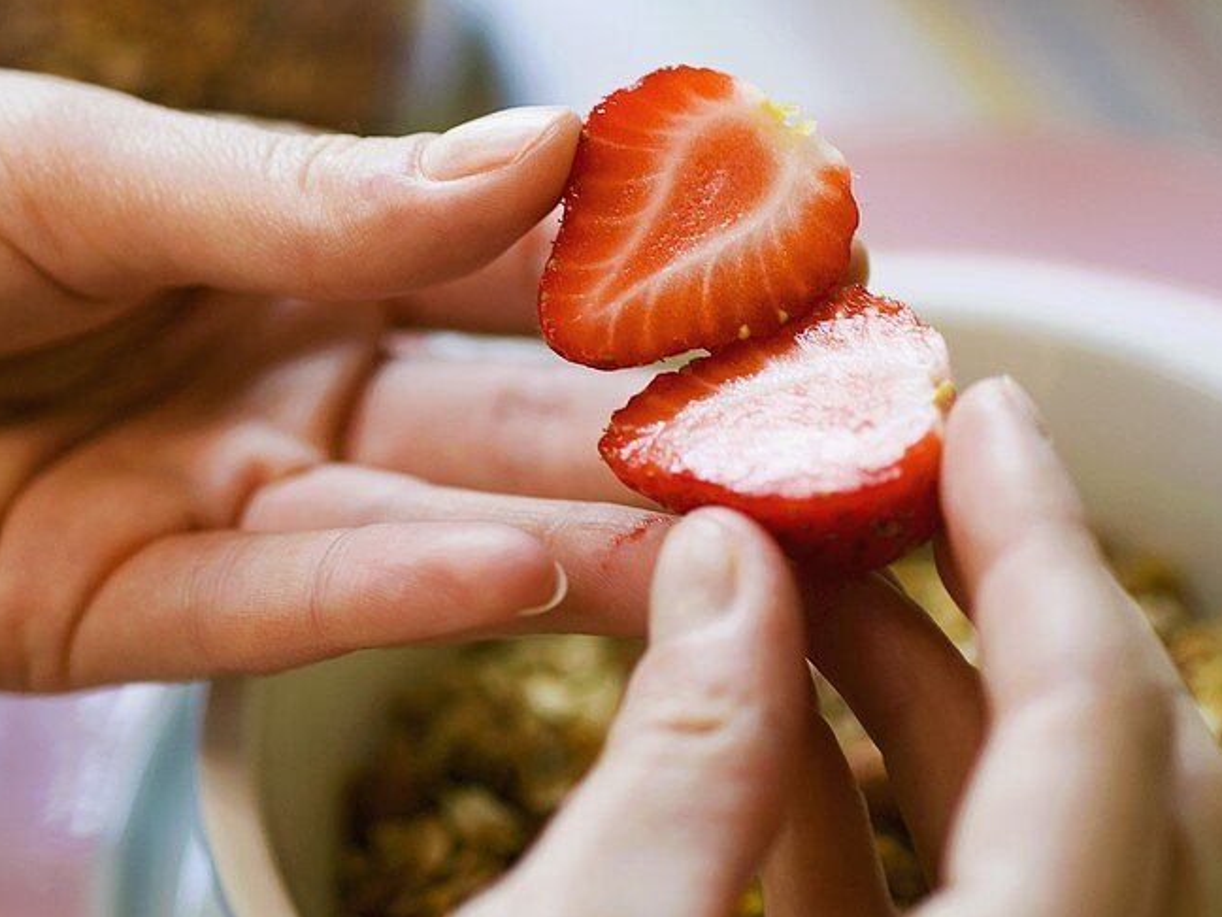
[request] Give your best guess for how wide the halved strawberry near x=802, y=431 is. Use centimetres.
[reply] The halved strawberry near x=802, y=431 is approximately 2.3 centimetres in width.
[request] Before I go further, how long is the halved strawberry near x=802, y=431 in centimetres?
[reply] The longest visible dimension of the halved strawberry near x=802, y=431 is 3.3 centimetres.
